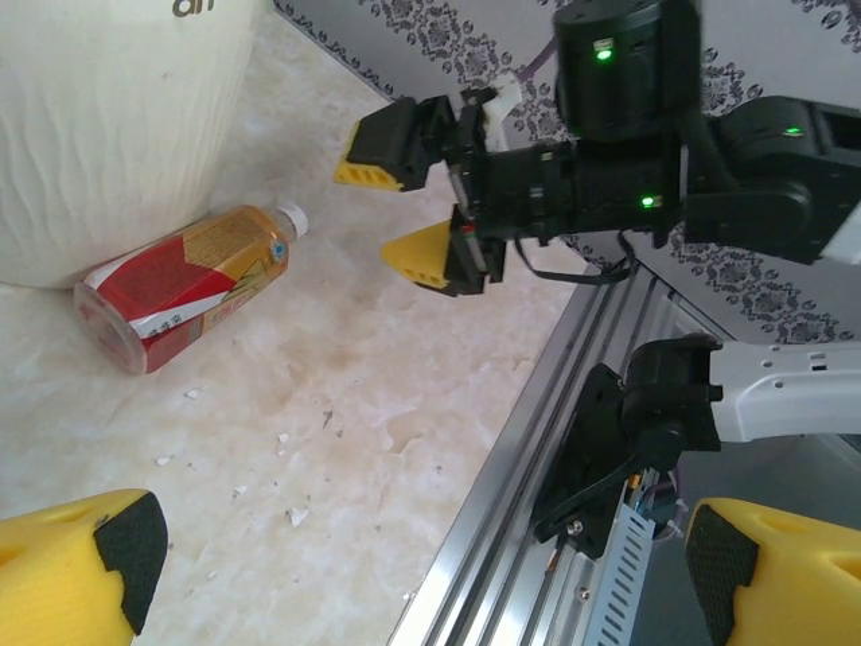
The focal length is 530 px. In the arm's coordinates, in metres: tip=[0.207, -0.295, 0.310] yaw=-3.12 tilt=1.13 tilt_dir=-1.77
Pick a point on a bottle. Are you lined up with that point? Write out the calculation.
Bottle: pixel (144, 306)
Spot straight below the gripper: below the picture
Offset right in the picture ≈ -0.092 m
Offset up in the picture ≈ 0.176 m
Picture right, in the arm's axes = (cos(yaw), sin(yaw)) = (cos(-3.12), sin(-3.12)) = (-1.000, -0.022)
Picture up, in the arm's axes = (-sin(yaw), cos(yaw)) = (0.022, -1.000)
Move = offset right × picture right + offset up × picture up = -0.092 × (-1.000, -0.022) + 0.176 × (0.022, -1.000) = (0.096, -0.174) m
Goal = tip + move = (0.207, -0.295) + (0.096, -0.174) = (0.303, -0.469) m
Distance to move = √(0.096² + (-0.174)²) = 0.199 m
Lined up (within 0.02 m)? 0.199 ≥ 0.02, so no
